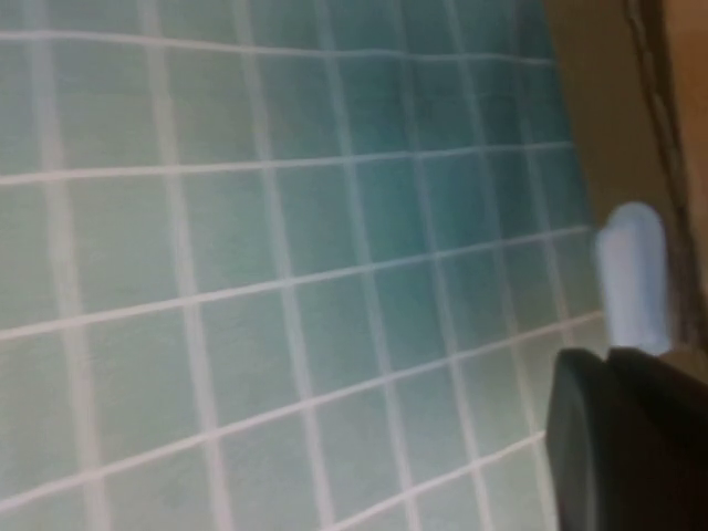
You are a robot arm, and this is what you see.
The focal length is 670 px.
hey which is further back, the spot at <345, 97> or the spot at <226, 330>
A: the spot at <226, 330>
B: the spot at <345, 97>
Answer: B: the spot at <345, 97>
Depth reading at the spot at <204, 147>?
A: 117.6 centimetres
B: 25.8 centimetres
C: 55.0 centimetres
D: 12.1 centimetres
Answer: B: 25.8 centimetres
distance from camera to the spot at <440, 498>?
A: 88.9 centimetres
B: 29.3 centimetres
C: 51.1 centimetres
Answer: B: 29.3 centimetres
Of the two, the spot at <412, 292> and the spot at <175, 143>, which one is farther back?
A: the spot at <175, 143>
B: the spot at <412, 292>
Answer: B: the spot at <412, 292>
How far is the spot at <429, 460> from me, looking through this camera?
A: 42.0 centimetres
B: 29.2 centimetres
Answer: B: 29.2 centimetres
